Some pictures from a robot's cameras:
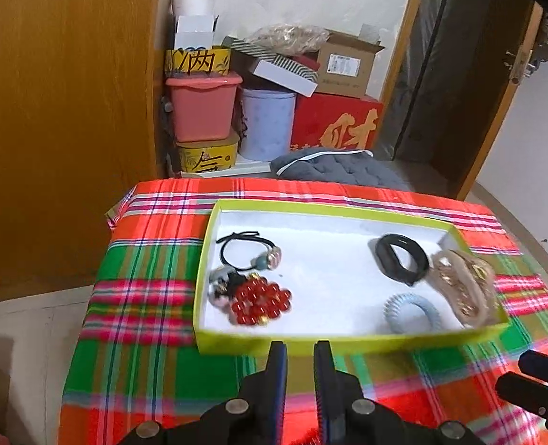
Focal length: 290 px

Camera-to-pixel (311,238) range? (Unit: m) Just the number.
0.301
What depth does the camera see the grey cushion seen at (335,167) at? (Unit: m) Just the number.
0.906
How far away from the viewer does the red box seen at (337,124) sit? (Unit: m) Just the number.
1.121
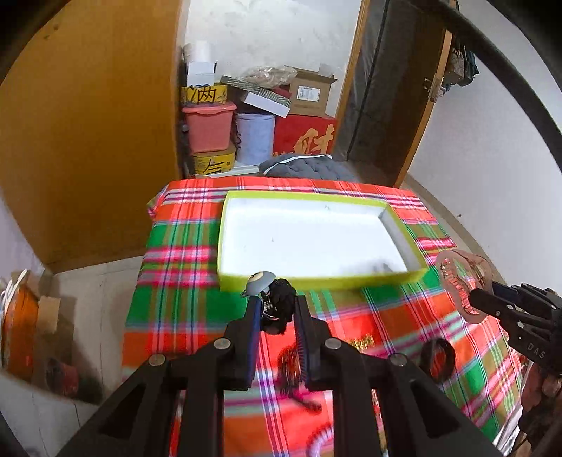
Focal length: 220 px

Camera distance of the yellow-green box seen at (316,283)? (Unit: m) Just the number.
0.231
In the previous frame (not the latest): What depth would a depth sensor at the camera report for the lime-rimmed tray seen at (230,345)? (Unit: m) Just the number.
0.183
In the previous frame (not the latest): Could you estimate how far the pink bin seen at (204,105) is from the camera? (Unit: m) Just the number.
0.805
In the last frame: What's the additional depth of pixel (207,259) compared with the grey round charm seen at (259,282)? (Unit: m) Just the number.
0.127
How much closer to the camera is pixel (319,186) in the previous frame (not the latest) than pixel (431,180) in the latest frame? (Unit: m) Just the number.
1.153
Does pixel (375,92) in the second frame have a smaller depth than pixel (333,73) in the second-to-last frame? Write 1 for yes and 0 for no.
0
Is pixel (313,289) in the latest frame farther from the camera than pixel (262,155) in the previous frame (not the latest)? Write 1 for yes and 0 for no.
0
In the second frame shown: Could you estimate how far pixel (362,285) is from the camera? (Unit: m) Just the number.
0.252
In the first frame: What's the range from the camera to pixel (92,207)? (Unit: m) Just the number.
0.635
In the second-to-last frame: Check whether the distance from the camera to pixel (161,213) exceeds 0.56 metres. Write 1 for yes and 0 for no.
0
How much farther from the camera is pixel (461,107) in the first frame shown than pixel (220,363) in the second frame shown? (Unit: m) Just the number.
1.532
